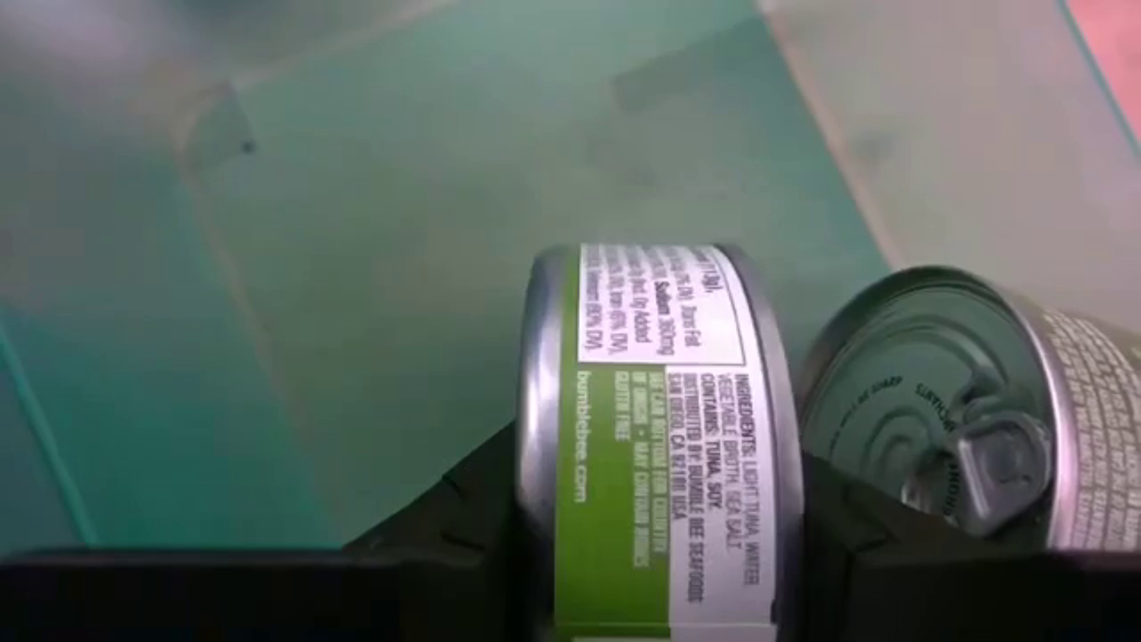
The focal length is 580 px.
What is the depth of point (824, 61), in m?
0.17
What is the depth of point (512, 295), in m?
0.16
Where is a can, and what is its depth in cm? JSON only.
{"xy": [660, 493], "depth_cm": 6.4}
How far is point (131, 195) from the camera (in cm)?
15.0
